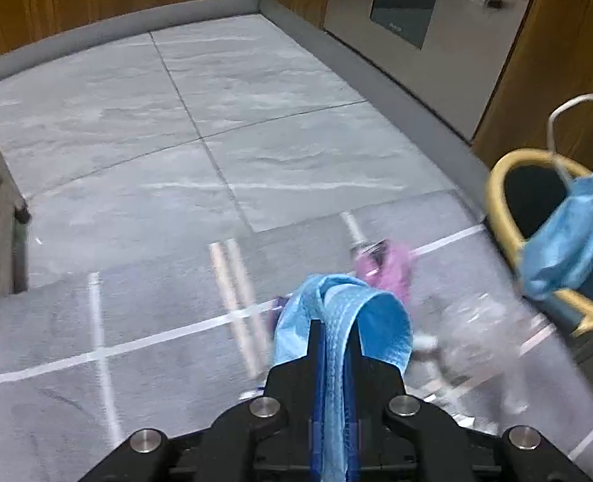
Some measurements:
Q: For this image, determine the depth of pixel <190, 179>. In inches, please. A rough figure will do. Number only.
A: 28
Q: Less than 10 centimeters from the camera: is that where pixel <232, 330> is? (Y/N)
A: N
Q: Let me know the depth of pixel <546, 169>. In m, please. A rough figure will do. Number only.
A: 0.43
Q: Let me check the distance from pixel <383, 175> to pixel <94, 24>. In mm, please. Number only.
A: 1128
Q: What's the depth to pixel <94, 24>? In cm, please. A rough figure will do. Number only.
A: 104
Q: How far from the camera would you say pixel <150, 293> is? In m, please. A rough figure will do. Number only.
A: 0.30
